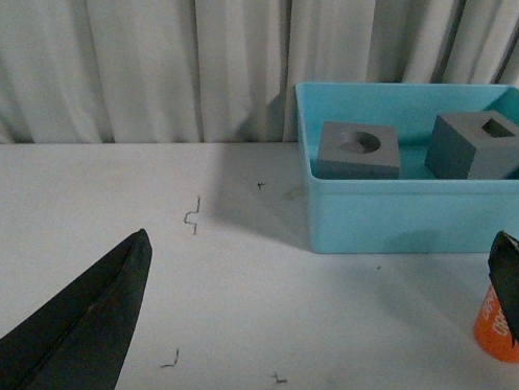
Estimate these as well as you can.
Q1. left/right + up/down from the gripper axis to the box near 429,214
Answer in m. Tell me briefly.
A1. You'd move 0.146 meters to the right and 0.192 meters down.

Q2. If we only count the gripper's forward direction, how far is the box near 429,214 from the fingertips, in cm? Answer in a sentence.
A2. Ignoring sideways offset, the box near 429,214 is ahead of the fingertips along the tool axis by 24.4 centimeters.

